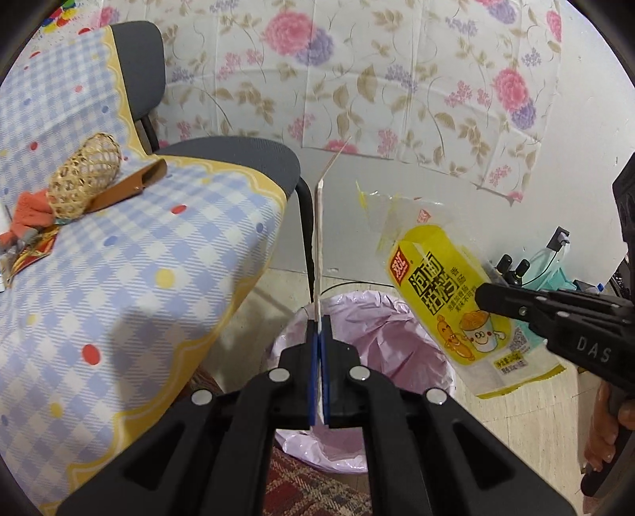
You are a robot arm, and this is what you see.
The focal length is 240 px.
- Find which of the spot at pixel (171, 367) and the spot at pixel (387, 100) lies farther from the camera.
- The spot at pixel (387, 100).
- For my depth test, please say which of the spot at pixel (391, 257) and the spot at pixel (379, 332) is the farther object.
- The spot at pixel (379, 332).
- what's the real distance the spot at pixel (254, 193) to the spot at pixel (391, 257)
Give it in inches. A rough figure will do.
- 6 inches.
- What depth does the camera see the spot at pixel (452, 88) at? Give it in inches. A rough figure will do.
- 14 inches.
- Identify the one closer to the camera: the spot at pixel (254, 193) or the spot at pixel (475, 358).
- The spot at pixel (475, 358).
